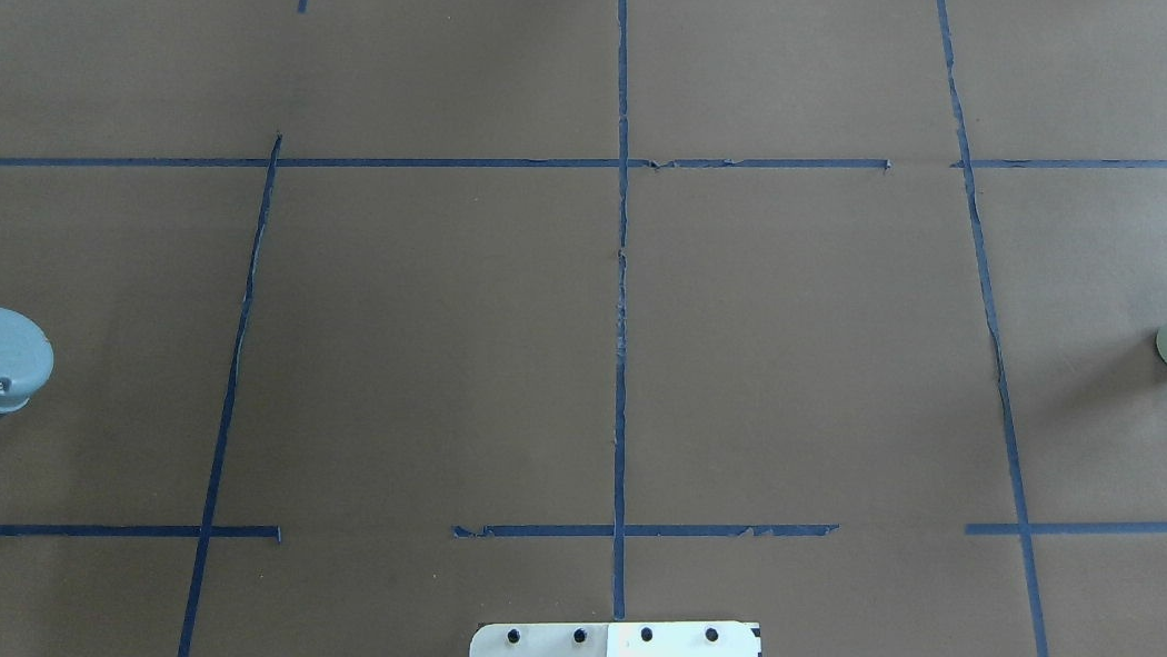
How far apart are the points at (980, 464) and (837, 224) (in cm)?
28.8
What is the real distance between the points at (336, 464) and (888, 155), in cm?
68.5
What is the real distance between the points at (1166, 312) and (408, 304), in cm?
80.8
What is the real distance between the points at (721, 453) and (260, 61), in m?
0.710
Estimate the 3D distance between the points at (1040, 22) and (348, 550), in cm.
99.8
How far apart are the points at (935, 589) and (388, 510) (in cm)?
53.1
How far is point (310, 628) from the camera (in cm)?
72.1
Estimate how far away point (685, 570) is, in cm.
74.1
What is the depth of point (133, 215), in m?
0.864
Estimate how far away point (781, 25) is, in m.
0.969
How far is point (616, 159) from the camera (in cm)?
89.7
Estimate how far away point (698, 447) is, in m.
0.787
